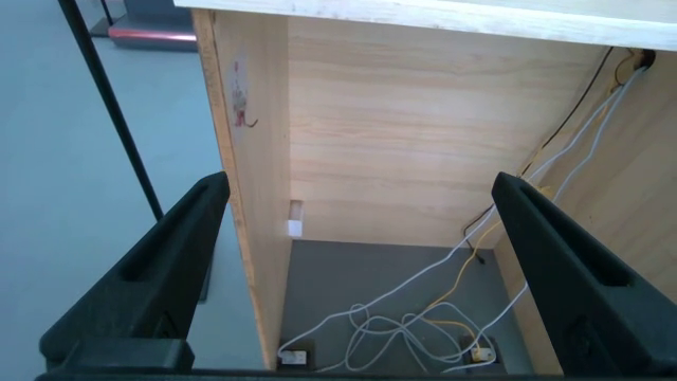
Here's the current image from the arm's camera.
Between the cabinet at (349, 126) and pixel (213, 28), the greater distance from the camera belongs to the cabinet at (349, 126).
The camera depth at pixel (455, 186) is 106 cm.
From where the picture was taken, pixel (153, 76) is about 186 cm away.
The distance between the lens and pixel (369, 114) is 87 cm.
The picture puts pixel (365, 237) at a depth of 122 cm.
